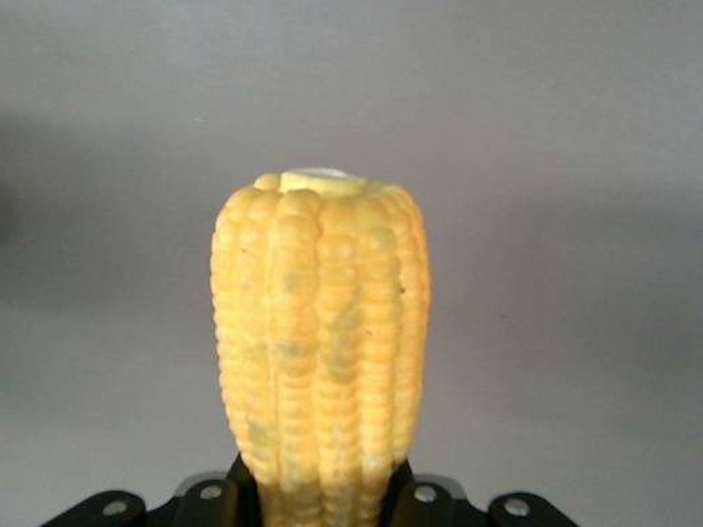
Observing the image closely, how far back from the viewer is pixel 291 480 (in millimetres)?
117

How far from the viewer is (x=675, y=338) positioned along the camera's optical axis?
374 mm

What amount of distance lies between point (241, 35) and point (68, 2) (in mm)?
137

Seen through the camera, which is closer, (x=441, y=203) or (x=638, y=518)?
(x=441, y=203)

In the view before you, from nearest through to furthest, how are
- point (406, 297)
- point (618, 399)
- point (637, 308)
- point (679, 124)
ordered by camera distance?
point (406, 297), point (679, 124), point (637, 308), point (618, 399)

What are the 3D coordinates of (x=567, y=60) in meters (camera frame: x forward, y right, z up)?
(0.333, 0.140, 0.132)

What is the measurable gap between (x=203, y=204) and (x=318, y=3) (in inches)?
6.82

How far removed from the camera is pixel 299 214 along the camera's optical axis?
105mm

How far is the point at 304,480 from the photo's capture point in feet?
0.384

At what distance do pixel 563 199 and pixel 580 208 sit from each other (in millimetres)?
14

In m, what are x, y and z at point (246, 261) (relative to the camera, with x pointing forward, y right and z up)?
(0.106, -0.021, 0.000)

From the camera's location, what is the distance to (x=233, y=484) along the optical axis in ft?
0.405

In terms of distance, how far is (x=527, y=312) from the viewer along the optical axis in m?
0.390

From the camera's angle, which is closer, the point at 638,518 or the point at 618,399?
the point at 618,399

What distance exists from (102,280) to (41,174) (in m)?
0.100

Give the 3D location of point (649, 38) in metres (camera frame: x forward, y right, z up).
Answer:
(0.320, 0.187, 0.141)

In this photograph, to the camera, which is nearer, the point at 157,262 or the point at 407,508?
the point at 407,508

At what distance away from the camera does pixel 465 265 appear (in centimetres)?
38.9

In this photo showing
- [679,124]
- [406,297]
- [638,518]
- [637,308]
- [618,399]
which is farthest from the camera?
[638,518]

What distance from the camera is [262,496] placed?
12.3 cm

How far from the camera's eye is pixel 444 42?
34.5 centimetres

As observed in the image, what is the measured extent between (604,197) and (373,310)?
30.6cm

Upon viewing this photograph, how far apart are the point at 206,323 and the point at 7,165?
0.699ft
